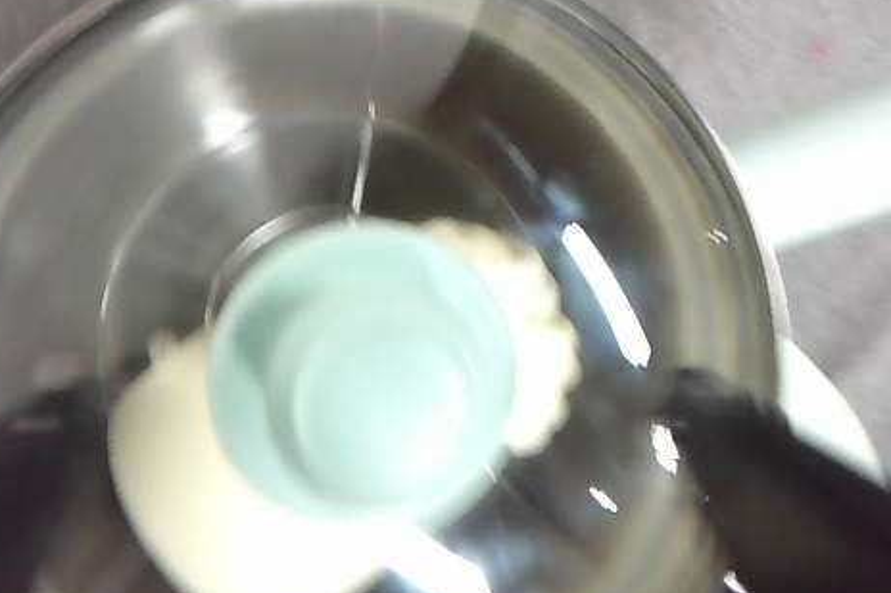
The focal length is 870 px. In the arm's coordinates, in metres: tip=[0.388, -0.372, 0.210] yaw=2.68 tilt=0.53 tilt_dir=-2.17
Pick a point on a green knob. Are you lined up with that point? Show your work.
Green knob: pixel (361, 390)
Going straight down, the gripper lands at: (392, 398)
Gap right in the picture ≈ -0.005 m
Gap up in the picture ≈ 0.002 m
Picture right, in the arm's axes = (cos(yaw), sin(yaw)) = (cos(2.68), sin(2.68)) = (-0.895, 0.445)
Picture up, in the arm's axes = (-sin(yaw), cos(yaw)) = (-0.445, -0.895)
Move = gap right * picture right + gap up * picture up = -0.005 * (-0.895, 0.445) + 0.002 * (-0.445, -0.895) = (0.004, -0.004) m
New position = tip + move = (0.388, -0.372) + (0.004, -0.004) = (0.392, -0.376) m
Length of the move = sqrt(0.004^2 + (-0.004)^2) = 0.006 m
Lined up (within 0.02 m)? 0.006 < 0.02, so yes
